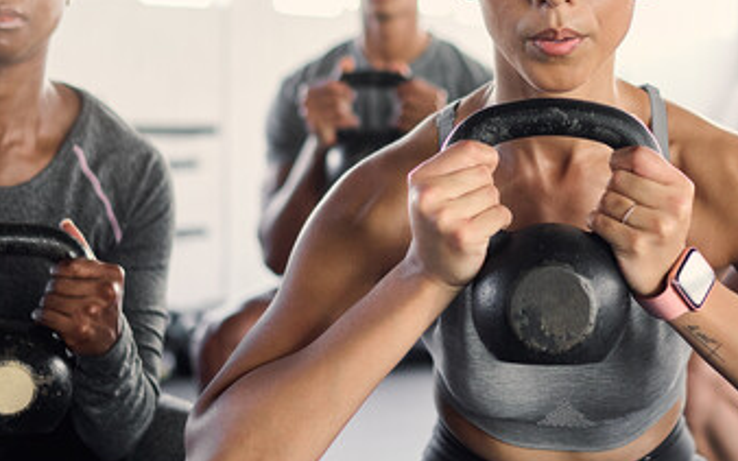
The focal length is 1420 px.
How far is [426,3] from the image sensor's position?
7537mm

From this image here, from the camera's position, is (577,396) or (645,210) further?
(577,396)

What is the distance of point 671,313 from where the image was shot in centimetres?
125

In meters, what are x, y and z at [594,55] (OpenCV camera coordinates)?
(0.24, -0.18, 1.48)

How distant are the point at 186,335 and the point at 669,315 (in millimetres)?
4972

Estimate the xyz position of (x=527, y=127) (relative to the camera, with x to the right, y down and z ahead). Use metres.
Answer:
(0.14, -0.09, 1.26)

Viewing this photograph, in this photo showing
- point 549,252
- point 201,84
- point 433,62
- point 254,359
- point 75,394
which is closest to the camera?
point 549,252

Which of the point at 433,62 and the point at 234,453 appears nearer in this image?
the point at 234,453

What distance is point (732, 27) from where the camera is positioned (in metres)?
8.48

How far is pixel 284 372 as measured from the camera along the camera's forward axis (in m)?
1.37

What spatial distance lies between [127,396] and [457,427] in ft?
1.67

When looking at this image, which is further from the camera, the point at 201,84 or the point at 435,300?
the point at 201,84

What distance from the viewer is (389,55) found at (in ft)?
12.4

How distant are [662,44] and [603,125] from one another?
7181mm

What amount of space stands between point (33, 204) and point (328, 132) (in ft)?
3.78

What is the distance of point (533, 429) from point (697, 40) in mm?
7198

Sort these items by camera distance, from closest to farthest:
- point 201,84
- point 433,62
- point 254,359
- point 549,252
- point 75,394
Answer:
point 549,252, point 254,359, point 75,394, point 433,62, point 201,84

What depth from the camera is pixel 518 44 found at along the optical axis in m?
1.48

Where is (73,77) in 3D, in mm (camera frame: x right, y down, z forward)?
(-1338, -697, 6613)

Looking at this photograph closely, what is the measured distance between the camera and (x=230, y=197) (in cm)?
698

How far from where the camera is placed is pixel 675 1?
8344 millimetres

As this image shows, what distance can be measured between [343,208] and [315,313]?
0.39ft

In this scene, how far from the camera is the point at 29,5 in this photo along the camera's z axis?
2073 mm
